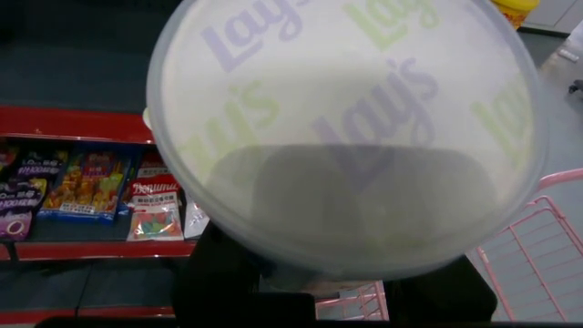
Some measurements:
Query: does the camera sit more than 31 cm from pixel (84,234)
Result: yes
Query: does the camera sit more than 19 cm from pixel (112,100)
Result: yes
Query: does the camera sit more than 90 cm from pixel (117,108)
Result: no
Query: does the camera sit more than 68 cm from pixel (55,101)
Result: no
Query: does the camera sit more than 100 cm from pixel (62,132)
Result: no
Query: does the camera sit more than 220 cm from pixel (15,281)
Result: no
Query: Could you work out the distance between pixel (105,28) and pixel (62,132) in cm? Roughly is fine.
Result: 24 cm or so.
